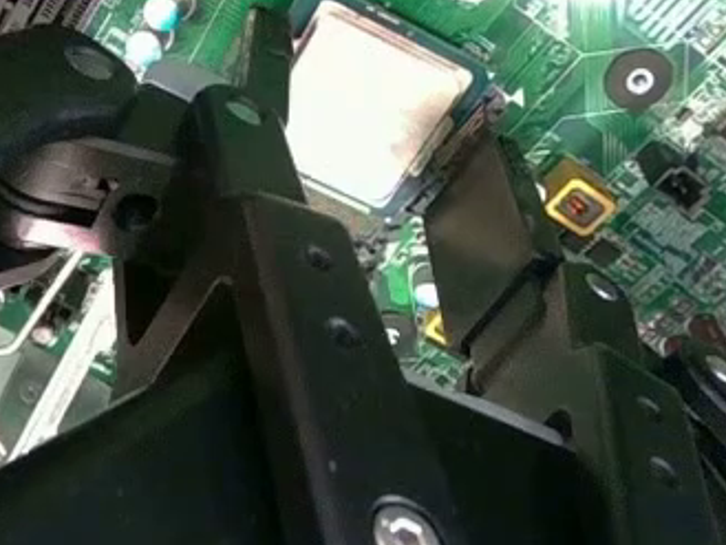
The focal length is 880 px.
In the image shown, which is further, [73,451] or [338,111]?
[338,111]

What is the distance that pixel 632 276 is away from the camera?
0.186 meters

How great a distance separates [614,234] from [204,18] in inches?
3.62

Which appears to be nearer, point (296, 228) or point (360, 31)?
point (296, 228)

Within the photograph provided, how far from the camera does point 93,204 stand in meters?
0.106

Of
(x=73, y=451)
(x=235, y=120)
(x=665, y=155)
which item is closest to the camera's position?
(x=73, y=451)

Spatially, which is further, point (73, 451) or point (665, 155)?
point (665, 155)

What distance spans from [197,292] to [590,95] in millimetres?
96

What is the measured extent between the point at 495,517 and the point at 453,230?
7.7cm

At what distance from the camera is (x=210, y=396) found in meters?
0.076

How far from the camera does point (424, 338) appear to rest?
0.640 feet

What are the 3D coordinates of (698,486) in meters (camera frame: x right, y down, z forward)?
(0.034, 0.021, 0.093)

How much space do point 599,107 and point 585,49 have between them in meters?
0.012

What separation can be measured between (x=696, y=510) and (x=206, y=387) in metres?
0.049

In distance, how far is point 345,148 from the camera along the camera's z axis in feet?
0.530

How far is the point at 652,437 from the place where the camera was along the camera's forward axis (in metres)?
0.096

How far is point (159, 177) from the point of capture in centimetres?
10.6

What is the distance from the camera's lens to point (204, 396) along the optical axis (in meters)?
0.076

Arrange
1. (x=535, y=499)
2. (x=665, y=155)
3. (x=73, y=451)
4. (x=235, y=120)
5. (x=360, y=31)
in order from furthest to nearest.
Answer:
1. (x=665, y=155)
2. (x=360, y=31)
3. (x=235, y=120)
4. (x=535, y=499)
5. (x=73, y=451)

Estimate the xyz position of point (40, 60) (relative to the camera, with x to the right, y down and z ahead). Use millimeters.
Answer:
(-38, -25, 100)

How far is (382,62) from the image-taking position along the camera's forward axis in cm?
15.1

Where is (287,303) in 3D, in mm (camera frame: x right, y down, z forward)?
(-7, 3, 82)

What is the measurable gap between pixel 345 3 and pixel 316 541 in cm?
10.5
